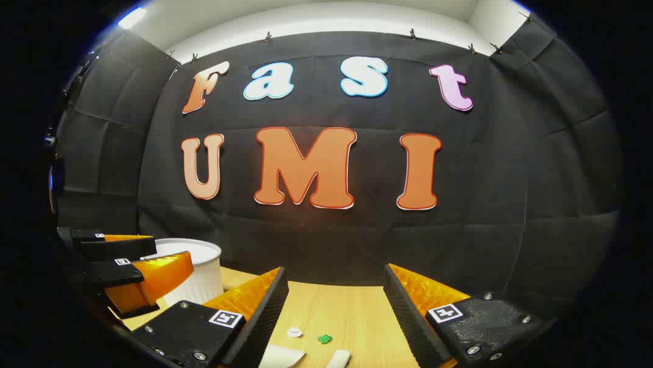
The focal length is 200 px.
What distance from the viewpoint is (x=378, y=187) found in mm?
600

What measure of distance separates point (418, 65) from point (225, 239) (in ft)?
3.529

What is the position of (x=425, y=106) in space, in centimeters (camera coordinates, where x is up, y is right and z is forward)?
(30.7, 33.8, 58.8)

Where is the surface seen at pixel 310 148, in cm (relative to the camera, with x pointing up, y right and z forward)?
(13.1, -4.9, 63.5)

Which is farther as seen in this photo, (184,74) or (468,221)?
(184,74)

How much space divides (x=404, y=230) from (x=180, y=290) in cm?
63.7

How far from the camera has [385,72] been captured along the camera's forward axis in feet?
2.029

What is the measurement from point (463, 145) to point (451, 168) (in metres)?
0.110

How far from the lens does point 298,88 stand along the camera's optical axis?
0.655 metres

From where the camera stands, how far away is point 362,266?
606mm

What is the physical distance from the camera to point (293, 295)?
560 millimetres

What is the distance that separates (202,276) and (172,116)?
3.054 feet

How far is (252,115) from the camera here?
0.676m

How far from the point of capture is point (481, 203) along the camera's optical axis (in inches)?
21.32

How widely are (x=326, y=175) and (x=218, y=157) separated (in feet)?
1.414

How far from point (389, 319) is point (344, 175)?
0.498 metres

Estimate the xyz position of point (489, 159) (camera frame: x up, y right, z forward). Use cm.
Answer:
(11.1, 58.2, 54.2)

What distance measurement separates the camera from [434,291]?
0.088 metres

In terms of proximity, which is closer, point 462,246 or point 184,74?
point 462,246

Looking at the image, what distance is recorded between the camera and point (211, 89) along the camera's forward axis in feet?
2.378
